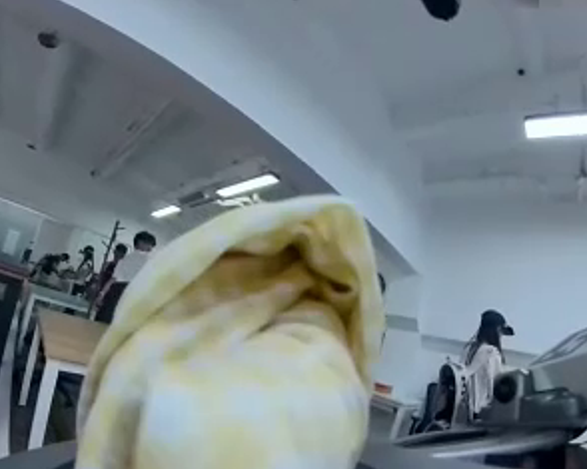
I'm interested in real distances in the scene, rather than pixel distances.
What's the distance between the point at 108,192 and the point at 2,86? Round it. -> ~3.0 metres
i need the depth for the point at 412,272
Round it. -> ~3.5 metres
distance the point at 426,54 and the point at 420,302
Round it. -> ~2.4 metres
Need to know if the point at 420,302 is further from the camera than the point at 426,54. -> yes
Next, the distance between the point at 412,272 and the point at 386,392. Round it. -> ~1.3 metres
